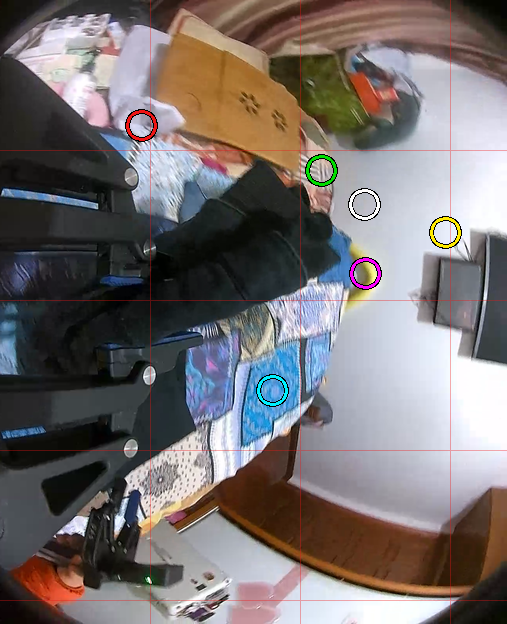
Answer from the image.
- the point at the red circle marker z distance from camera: 313 millimetres
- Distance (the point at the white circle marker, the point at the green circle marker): 653 millimetres
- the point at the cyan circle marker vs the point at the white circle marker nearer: the point at the cyan circle marker
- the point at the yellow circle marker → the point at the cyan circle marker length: 1324 millimetres
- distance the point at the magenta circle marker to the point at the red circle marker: 1429 millimetres
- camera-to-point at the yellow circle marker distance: 1020 millimetres
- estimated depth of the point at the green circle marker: 843 millimetres
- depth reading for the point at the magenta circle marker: 1404 millimetres
